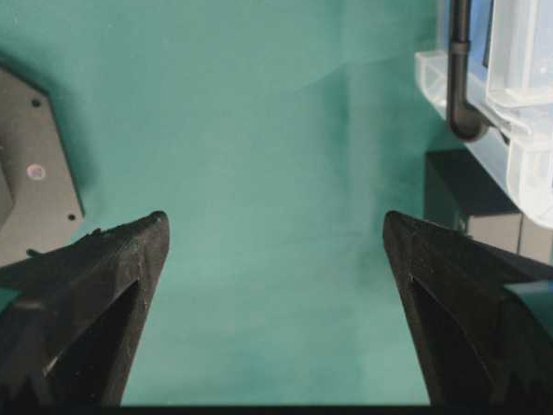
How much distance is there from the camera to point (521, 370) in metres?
0.090

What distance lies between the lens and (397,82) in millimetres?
384

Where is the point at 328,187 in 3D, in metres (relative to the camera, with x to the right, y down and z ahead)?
(0.037, -0.014, 0.416)

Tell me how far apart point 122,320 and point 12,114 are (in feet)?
0.863

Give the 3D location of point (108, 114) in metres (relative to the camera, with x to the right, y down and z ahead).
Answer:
(-0.107, -0.059, 0.375)

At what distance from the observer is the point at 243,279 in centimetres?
44.8

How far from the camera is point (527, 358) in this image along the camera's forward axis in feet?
0.294

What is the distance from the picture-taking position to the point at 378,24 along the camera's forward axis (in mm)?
365

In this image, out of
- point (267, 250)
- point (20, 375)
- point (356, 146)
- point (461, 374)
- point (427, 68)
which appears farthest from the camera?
point (267, 250)

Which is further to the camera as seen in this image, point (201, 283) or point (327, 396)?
point (327, 396)

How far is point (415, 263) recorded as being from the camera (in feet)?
0.448

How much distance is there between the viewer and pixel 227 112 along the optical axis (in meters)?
0.382

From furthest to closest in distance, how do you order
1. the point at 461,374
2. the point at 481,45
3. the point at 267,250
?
the point at 267,250 > the point at 481,45 > the point at 461,374

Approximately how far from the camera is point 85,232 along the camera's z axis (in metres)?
0.414

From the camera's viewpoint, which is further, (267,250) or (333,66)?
(267,250)

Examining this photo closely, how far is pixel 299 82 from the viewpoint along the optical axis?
377 millimetres

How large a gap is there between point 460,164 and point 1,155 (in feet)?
0.970

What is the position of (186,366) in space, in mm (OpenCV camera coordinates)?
(-74, 131, 488)

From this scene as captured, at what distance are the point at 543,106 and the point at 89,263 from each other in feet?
0.605

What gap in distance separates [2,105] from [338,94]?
207 millimetres

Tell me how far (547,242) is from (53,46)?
12.39 inches

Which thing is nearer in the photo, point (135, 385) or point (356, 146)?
point (356, 146)

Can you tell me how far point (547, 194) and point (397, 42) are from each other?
163 millimetres
